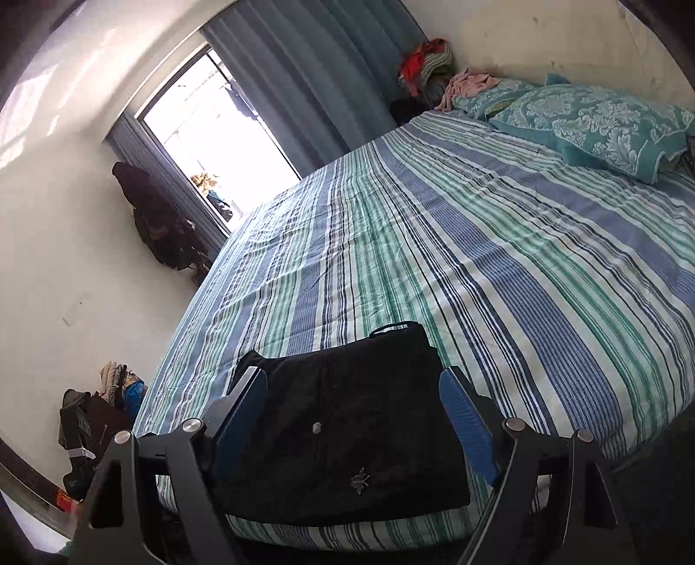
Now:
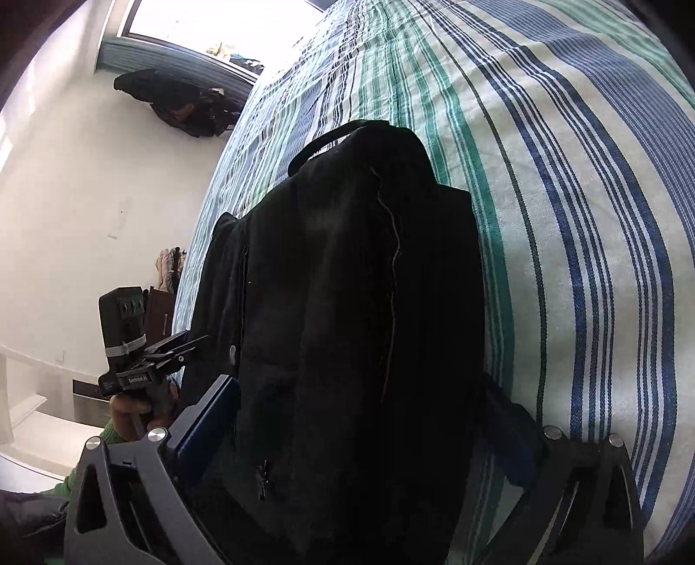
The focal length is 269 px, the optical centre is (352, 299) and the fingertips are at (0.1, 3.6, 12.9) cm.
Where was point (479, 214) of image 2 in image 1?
[441, 356]
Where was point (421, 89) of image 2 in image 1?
[403, 291]
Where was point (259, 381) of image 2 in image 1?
[352, 436]
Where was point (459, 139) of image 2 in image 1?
[429, 324]
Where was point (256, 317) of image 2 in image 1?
[347, 401]
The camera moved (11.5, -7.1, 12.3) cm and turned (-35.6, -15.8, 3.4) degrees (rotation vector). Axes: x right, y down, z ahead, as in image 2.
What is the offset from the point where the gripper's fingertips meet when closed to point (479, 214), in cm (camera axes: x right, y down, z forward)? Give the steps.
In image 1: (441, 356)
Lens distortion: large, but it mostly cancels out here
With the camera's turn undone = (441, 356) rotated by (35.6, 15.8, -3.4) degrees = (547, 166)
Parallax in x = 547 - 479 = 68 px
Pixels from centre = 547 - 352 = 195 px
Depth = (focal length * move right - pixels from centre * move ahead) / parallax = (269 * 11.5 - 195 * 12.3) / 68 = (3093.5 - 2398.5) / 68 = 695 / 68 = 10.2 cm
Right of the camera: about 5.5 cm
Down from the camera: about -3.6 cm
From the fingertips = (right, down, depth) - fingertips = (5.5, -3.6, 10.2) - (0.1, 3.6, 12.9) = (5.4, -7.2, -2.7) cm
Between the fingers? no
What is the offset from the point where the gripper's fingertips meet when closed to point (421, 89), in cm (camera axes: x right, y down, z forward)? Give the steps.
In image 1: (403, 291)
Lens distortion: too large to triangulate
Estimated depth: about 17.0 cm
Right of the camera: about 5.8 cm
Down from the camera: about -17.9 cm
From the fingertips = (right, down, depth) - fingertips = (5.8, -17.9, 17.0) - (0.1, 3.6, 12.9) = (5.7, -21.5, 4.1) cm
Between the fingers? no
